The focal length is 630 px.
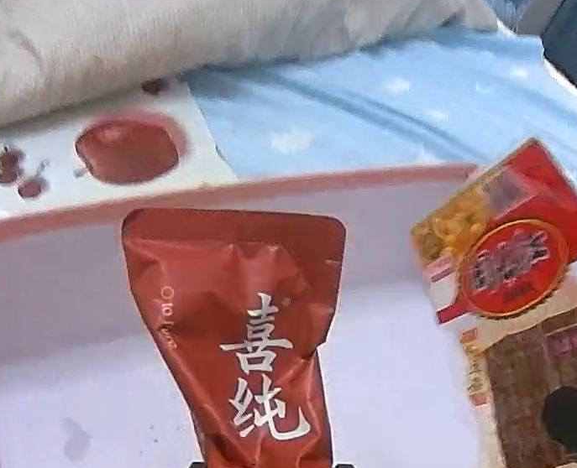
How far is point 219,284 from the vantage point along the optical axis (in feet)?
0.50

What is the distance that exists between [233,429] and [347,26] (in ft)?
2.06

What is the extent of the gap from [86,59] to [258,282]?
1.318ft

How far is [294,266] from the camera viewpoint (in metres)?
0.16

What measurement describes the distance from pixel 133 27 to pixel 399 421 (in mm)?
378

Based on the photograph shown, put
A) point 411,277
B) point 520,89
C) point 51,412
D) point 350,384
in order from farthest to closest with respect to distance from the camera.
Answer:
point 520,89 > point 411,277 > point 350,384 > point 51,412

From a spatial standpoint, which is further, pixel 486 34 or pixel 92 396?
pixel 486 34

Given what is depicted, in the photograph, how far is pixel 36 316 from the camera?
0.33 m

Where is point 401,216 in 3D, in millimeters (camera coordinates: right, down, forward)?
(76, -13, 421)

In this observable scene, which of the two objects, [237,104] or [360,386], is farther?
[237,104]

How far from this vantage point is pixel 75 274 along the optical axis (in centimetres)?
32.5

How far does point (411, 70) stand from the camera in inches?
29.01

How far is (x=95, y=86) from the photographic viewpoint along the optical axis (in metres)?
0.51

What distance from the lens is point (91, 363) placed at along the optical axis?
0.36 meters

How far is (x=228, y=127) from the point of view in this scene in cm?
56.1

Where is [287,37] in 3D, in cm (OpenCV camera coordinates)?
(0.0, -20.1, 62.1)

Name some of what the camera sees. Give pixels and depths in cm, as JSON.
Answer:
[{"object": "open pink box", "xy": [40, 235], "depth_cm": 29.5}, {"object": "bed sheet", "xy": [442, 117], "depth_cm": 67.8}]

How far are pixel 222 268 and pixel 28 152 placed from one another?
15.09 inches
